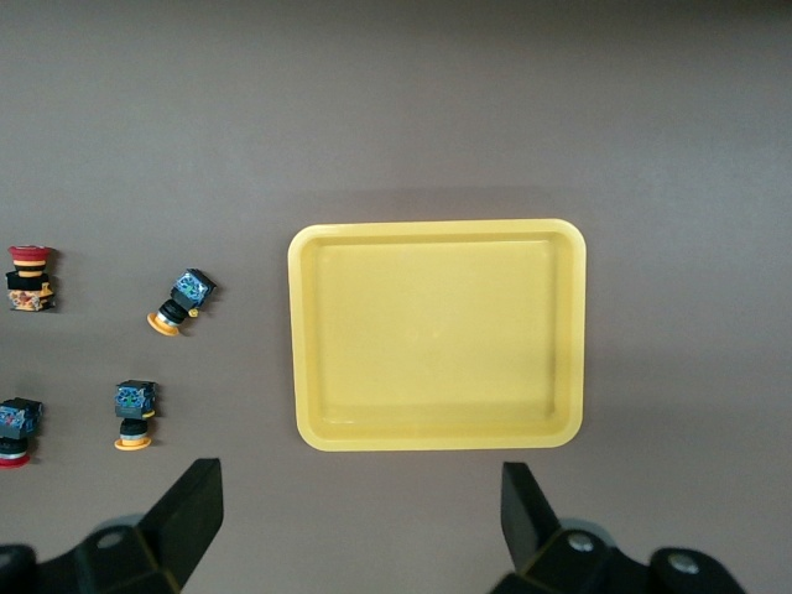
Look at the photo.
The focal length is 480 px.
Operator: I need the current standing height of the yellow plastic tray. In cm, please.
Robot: 2.9 cm.
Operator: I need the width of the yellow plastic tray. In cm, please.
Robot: 33.3 cm.
